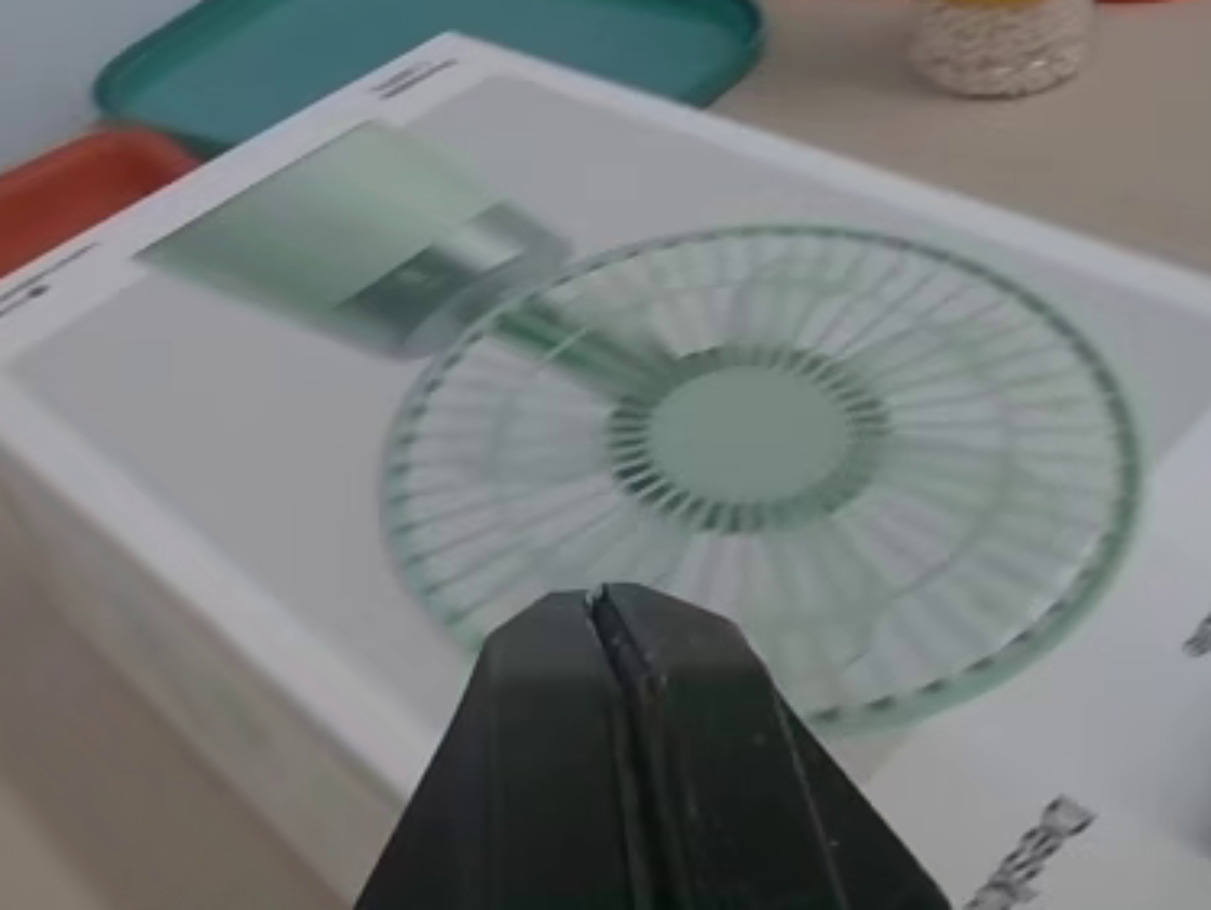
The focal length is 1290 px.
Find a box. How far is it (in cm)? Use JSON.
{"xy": [1041, 500], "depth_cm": 17.3}
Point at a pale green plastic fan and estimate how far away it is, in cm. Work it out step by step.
Location: (833, 435)
Endpoints: (423, 380), (1124, 541)
Size in pixels = sqrt((1124 - 423)**2 + (541 - 380)**2) = 719 px
True size ~ 10.7 cm
Depth = focal length * true size / size in pixels = 1290 * 10.7 / 719 = 19.2 cm
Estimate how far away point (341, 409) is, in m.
0.206
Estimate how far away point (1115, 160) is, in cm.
36.1
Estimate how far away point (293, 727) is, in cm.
18.1
